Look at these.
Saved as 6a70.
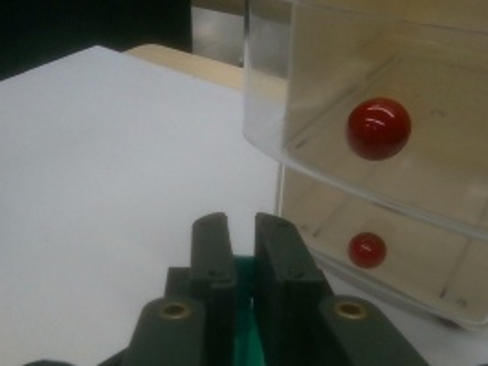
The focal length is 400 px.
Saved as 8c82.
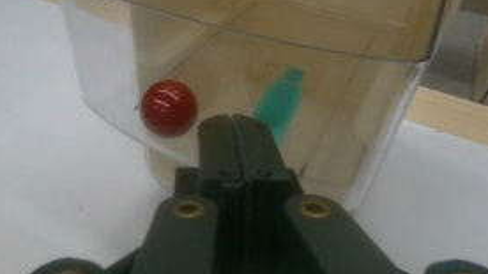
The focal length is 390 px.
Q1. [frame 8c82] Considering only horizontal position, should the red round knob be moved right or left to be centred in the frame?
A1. right

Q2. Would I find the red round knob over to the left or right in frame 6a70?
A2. right

